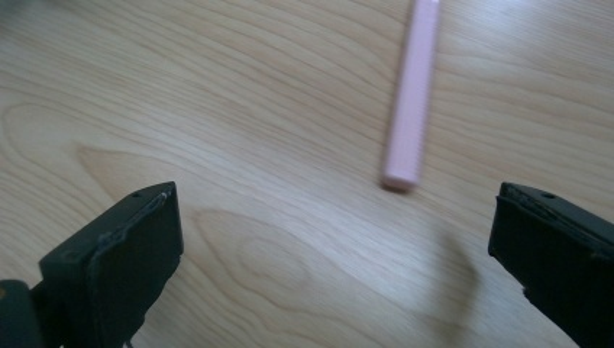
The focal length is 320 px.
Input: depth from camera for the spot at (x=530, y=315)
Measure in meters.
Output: The spot at (x=530, y=315) sits about 0.097 m away.
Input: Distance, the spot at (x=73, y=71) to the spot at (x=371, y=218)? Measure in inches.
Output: Approximately 5.8 in.
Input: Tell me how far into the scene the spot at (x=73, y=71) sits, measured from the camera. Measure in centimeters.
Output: 14.2 cm or so.
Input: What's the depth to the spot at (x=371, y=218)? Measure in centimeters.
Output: I'd estimate 11.1 cm.
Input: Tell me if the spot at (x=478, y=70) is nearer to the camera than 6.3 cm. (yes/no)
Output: no
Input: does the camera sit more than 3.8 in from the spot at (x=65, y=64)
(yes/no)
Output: yes
